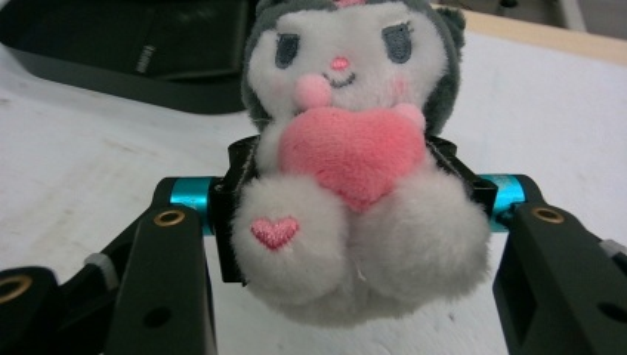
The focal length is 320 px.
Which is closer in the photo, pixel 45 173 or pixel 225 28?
pixel 45 173

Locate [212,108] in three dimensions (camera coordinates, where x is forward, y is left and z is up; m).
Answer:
(0.242, 0.076, 0.052)

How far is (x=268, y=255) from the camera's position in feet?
0.233

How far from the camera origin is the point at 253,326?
16.2cm

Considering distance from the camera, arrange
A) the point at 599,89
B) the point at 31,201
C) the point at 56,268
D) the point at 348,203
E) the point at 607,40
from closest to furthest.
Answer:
the point at 348,203, the point at 56,268, the point at 31,201, the point at 599,89, the point at 607,40

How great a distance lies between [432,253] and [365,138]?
0.030 meters

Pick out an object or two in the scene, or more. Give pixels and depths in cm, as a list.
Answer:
- small plush toy (348, 148): 7.5 cm

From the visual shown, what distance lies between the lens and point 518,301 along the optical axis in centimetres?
7.2

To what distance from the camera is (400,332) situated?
159mm

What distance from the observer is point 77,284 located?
0.214 ft

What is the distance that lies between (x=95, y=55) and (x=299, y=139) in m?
0.308

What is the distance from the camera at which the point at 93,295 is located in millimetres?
68

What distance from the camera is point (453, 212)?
0.233 ft

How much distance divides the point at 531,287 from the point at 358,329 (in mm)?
111

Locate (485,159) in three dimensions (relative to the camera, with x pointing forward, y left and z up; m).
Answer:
(0.212, -0.115, 0.012)

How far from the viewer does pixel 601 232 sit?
17.9 centimetres

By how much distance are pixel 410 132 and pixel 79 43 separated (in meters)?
0.355

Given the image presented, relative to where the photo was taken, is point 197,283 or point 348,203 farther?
point 348,203
